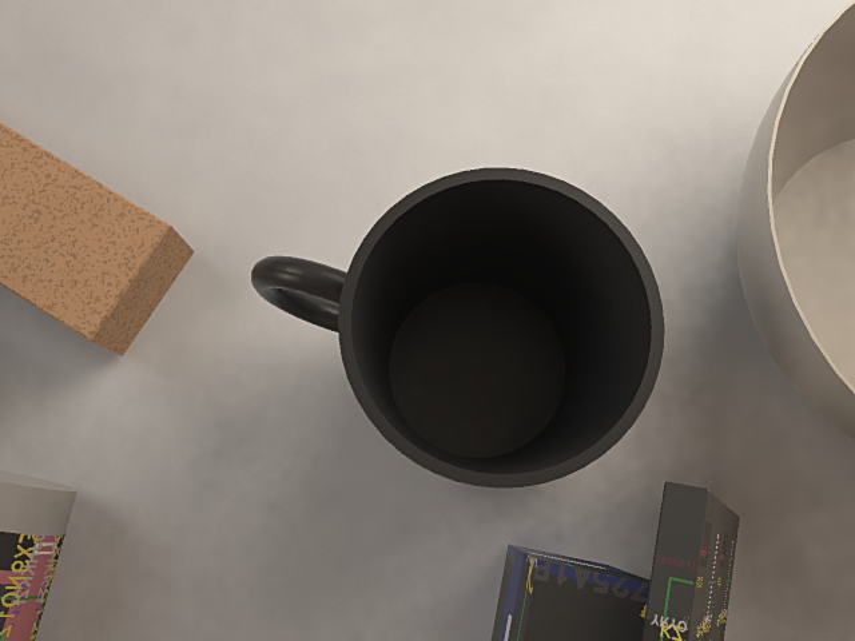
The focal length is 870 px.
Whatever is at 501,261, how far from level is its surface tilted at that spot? 83 deg
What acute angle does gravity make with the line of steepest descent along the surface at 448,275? 9 deg
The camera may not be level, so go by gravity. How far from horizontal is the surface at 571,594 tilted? 0 deg
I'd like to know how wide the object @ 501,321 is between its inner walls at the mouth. 83 millimetres
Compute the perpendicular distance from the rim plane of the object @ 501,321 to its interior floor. 91 millimetres
